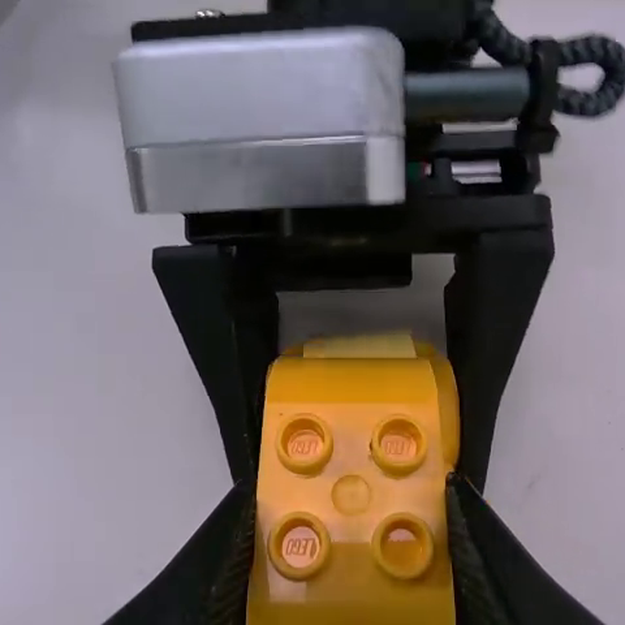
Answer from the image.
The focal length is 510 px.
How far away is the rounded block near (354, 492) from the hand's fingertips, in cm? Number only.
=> 1.2
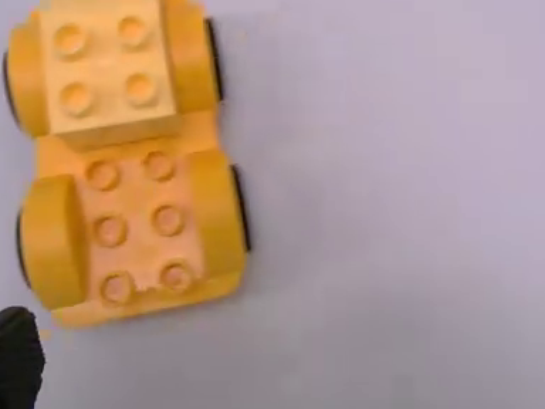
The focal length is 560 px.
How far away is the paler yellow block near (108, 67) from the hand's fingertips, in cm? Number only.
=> 8.8
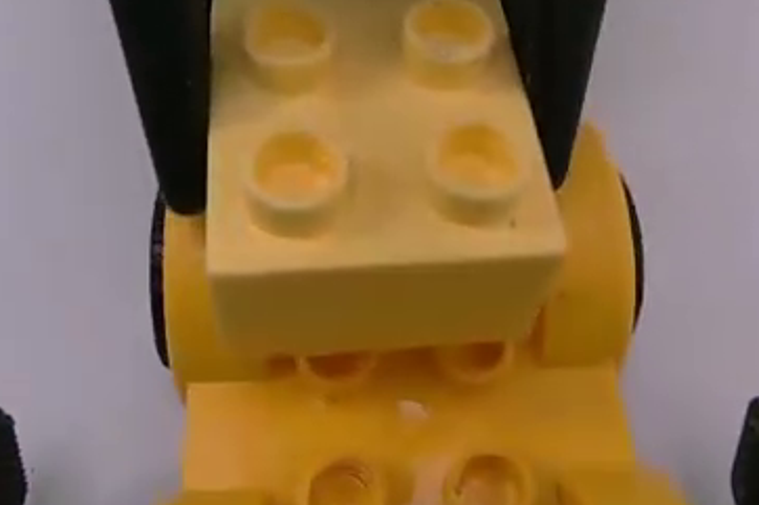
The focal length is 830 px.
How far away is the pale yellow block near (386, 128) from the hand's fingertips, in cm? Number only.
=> 3.9
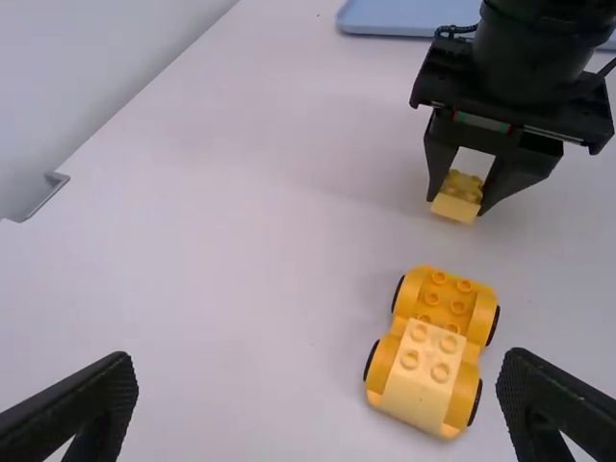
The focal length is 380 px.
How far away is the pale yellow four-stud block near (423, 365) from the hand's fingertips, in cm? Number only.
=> 11.8
